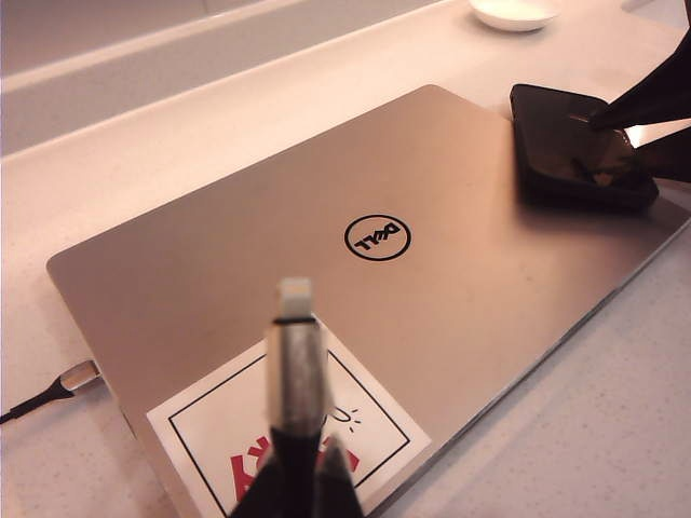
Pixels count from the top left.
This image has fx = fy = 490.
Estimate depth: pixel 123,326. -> 256 millimetres.
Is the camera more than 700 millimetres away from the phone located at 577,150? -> No.
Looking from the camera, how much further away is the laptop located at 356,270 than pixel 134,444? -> 44 millimetres.
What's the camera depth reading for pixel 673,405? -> 243 millimetres.
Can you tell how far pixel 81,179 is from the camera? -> 376 millimetres.
